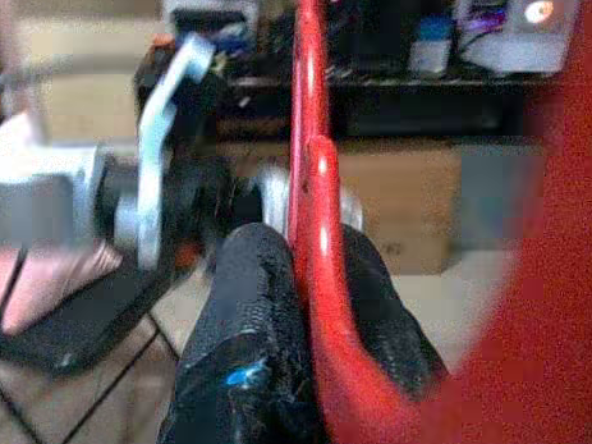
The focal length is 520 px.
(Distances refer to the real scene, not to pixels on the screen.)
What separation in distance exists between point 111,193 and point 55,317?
0.701 metres

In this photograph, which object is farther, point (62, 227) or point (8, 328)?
point (8, 328)

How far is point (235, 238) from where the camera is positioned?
0.279 feet

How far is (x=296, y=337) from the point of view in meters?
0.065

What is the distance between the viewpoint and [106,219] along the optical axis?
0.967 ft

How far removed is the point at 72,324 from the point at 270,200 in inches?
28.39

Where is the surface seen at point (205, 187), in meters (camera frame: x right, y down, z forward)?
(-0.052, -0.020, 0.290)

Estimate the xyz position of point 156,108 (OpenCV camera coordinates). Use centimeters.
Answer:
(-7.4, -6.0, 26.6)

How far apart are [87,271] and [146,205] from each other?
2.486 ft

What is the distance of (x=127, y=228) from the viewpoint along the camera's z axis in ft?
0.942

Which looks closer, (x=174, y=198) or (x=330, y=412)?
(x=330, y=412)

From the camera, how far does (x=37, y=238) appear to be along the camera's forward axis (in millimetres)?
290

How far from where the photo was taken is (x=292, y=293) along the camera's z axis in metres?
0.072

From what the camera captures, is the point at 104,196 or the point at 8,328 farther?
the point at 8,328

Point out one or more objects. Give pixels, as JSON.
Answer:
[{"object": "red hanger", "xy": [312, 154]}]

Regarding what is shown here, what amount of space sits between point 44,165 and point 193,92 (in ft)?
0.322

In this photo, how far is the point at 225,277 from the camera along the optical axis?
7.5cm

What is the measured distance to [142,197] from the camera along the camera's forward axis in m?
0.280
